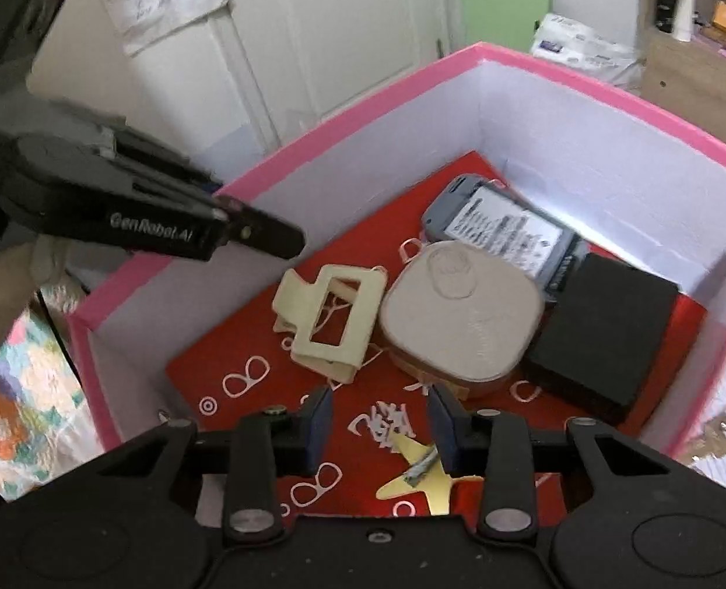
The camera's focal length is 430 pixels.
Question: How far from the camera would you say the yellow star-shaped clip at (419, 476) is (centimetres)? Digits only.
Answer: 20.0

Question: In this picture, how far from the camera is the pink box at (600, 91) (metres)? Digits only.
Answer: 0.207

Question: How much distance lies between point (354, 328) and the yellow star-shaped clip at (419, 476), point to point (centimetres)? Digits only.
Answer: 8.2

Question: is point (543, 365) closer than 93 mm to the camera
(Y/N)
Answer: N

